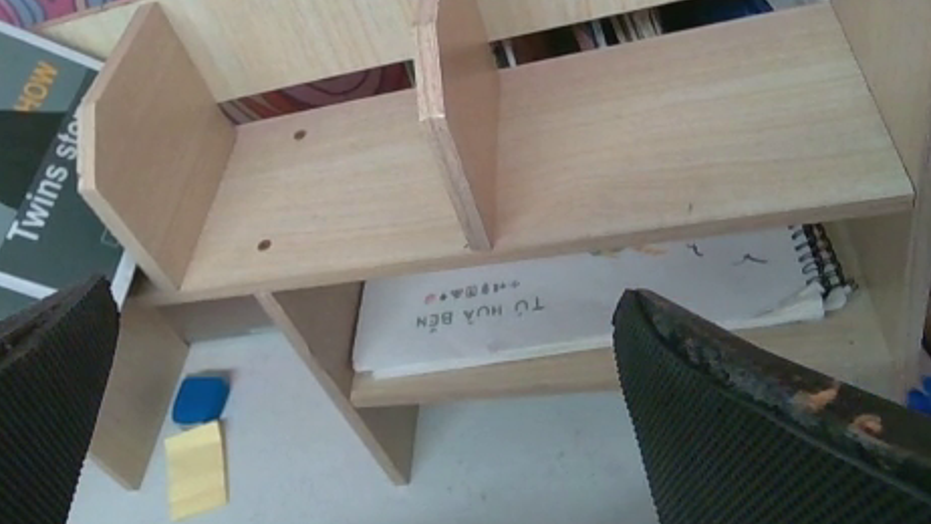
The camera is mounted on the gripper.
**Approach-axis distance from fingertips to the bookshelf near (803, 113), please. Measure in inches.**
Along the gripper's pointing direction, the bookshelf near (803, 113) lies ahead of the fingertips by 7.8 inches.

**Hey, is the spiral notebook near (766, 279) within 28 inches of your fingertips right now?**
Yes.

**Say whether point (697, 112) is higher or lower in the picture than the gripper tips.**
In the picture, point (697, 112) appears higher than the gripper tips.

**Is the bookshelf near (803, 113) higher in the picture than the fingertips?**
Yes.

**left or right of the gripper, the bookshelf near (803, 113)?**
The bookshelf near (803, 113) lies to the gripper's right.

